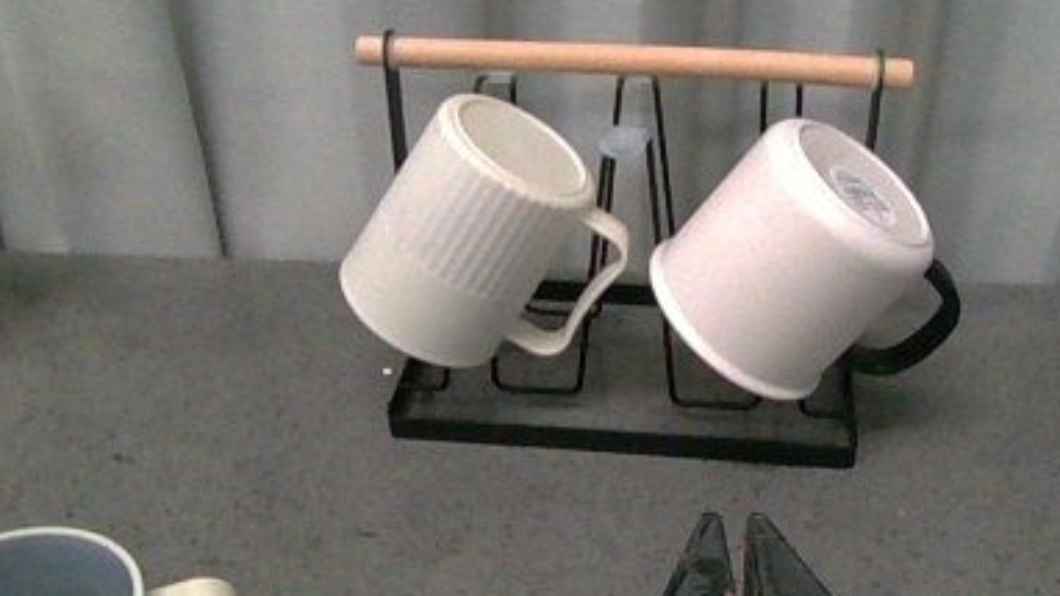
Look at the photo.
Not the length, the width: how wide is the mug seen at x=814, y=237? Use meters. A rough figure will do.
0.11m
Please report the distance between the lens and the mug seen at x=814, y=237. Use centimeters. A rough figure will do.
43cm
